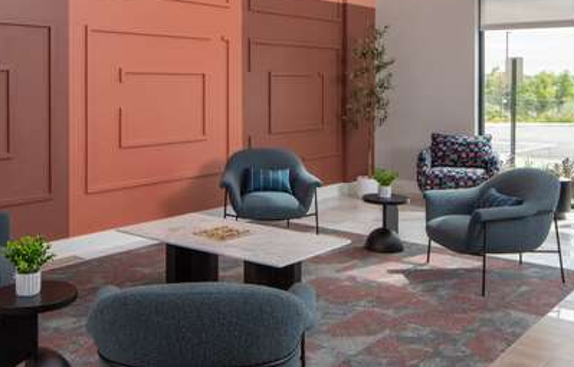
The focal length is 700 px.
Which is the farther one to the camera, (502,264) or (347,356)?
(502,264)

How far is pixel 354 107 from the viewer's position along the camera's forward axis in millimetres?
8709

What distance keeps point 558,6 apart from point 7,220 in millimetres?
6302

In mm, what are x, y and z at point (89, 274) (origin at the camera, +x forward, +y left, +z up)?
(5186, 1460, -669)

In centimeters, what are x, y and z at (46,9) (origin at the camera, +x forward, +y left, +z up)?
(527, 185, 134)

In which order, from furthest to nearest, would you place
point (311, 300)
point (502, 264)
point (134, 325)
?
point (502, 264) > point (311, 300) > point (134, 325)

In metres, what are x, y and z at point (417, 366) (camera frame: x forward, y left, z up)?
(3.60, -0.66, -0.92)

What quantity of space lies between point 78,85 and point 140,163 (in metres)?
0.95

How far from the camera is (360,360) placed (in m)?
3.66

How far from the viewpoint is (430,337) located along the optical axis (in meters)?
4.00

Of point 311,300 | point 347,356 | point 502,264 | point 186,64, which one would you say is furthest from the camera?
point 186,64

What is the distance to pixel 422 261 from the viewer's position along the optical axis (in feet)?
18.6

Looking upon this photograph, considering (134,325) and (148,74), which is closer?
(134,325)

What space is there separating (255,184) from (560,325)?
3.04m

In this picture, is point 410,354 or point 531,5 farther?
point 531,5

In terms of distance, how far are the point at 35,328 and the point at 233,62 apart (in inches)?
168

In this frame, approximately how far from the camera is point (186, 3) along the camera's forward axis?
6.46m

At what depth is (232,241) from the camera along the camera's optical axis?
170 inches

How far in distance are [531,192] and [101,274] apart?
3193 mm

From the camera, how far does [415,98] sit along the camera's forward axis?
348 inches

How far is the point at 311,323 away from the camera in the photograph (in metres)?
2.60

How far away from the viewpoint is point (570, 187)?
7499 millimetres

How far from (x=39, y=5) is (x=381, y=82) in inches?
184
